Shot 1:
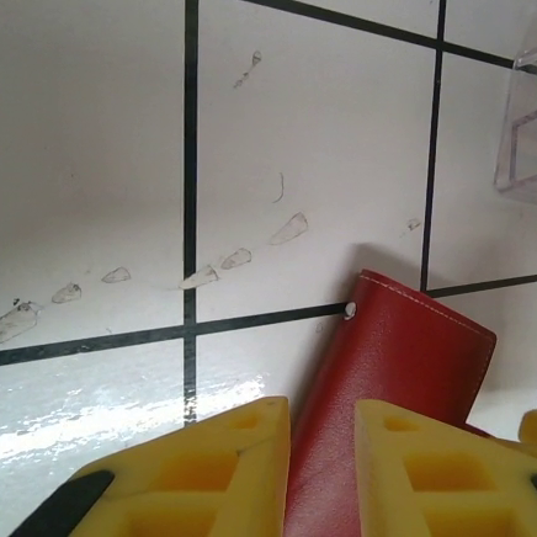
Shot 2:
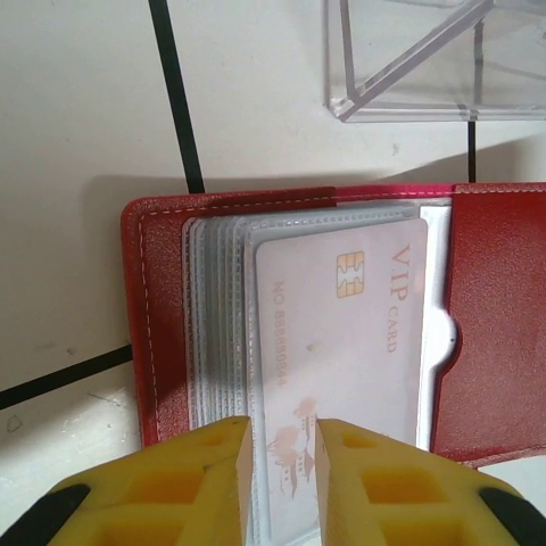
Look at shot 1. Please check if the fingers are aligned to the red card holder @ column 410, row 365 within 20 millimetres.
no
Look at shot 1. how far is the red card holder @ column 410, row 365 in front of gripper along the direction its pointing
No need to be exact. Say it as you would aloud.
seventy millimetres
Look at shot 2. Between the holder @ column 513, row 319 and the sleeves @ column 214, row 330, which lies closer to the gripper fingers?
the sleeves
